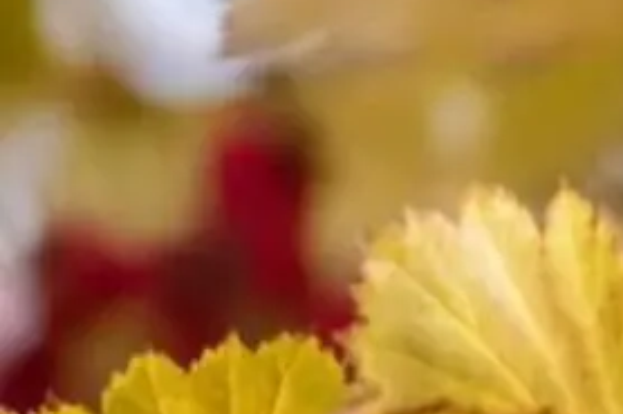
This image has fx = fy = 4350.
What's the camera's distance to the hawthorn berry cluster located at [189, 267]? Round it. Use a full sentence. The camera sees the hawthorn berry cluster located at [189, 267] at a depth of 64 cm.
